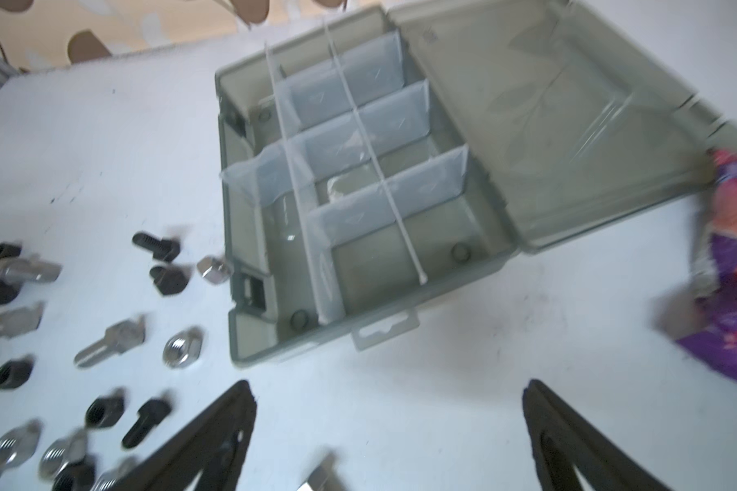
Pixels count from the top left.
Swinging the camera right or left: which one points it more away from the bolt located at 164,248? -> Right
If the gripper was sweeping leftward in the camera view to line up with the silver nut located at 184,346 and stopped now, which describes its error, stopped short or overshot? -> Stopped short
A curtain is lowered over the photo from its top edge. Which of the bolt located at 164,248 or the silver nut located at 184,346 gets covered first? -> The bolt
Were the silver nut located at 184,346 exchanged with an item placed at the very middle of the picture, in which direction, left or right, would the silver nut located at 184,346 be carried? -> Right
